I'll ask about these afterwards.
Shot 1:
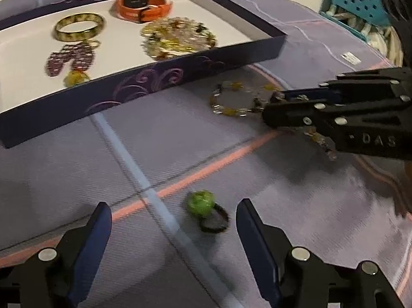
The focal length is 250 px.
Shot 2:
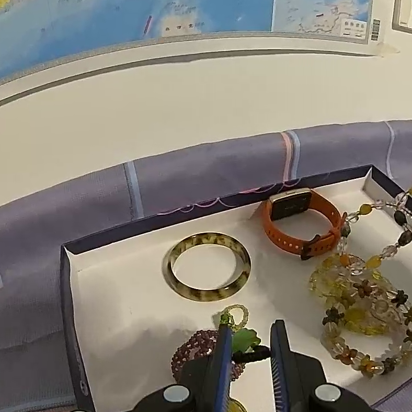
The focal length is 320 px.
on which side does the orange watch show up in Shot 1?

left

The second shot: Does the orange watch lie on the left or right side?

right

